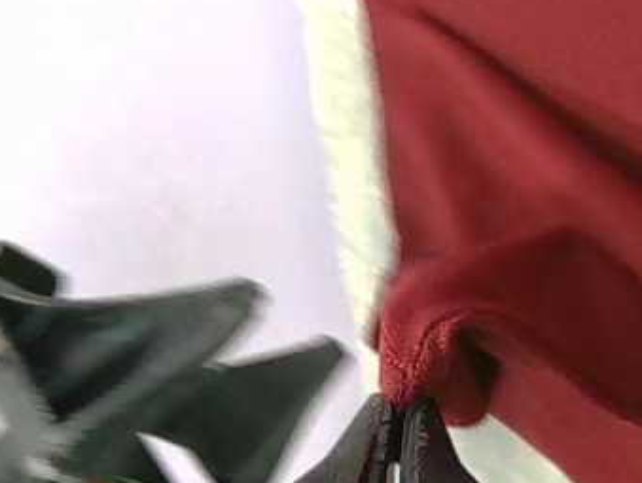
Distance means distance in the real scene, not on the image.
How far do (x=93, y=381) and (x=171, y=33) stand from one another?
0.276 m

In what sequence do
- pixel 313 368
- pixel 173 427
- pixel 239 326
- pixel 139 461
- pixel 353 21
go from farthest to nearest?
pixel 353 21
pixel 173 427
pixel 313 368
pixel 139 461
pixel 239 326

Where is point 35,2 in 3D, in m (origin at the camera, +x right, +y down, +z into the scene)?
(-0.160, -0.134, 0.463)

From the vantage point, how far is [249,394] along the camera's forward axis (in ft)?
1.040

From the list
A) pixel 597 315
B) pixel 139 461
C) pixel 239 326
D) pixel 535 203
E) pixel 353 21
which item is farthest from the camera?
pixel 353 21

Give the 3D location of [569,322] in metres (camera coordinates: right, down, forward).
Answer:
(0.059, 0.019, 0.170)

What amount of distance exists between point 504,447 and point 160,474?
137 mm

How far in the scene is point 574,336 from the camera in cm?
16.9

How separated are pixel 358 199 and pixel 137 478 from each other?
0.657ft

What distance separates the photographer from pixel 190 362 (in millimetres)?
257

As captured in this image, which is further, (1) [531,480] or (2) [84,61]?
(2) [84,61]

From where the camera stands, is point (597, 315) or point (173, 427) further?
point (173, 427)

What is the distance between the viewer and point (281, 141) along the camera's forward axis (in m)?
0.516

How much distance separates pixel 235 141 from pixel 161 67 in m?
0.062

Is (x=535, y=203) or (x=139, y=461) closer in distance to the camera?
(x=535, y=203)

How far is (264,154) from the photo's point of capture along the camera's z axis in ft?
1.692

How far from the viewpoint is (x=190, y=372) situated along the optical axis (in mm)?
259

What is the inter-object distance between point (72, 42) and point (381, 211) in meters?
0.221

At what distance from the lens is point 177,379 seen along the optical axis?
25.8 cm

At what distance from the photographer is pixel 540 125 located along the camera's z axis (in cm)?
20.4

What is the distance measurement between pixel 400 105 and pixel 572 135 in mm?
112

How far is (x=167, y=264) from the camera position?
51.9 cm

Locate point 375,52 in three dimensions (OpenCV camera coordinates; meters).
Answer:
(0.023, -0.077, 0.312)
